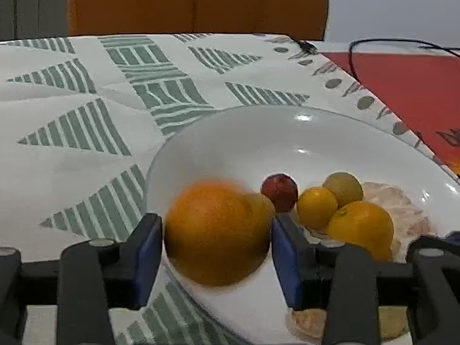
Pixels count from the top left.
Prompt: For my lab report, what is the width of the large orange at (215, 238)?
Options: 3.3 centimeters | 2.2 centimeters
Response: 3.3 centimeters

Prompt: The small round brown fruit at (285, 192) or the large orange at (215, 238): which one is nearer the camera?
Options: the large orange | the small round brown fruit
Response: the large orange

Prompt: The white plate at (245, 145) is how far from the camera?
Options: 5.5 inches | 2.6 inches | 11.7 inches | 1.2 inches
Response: 11.7 inches

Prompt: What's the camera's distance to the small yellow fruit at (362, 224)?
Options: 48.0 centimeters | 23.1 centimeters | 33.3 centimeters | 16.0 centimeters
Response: 23.1 centimeters

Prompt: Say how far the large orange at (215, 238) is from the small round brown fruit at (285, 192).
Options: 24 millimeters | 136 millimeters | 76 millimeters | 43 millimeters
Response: 136 millimeters

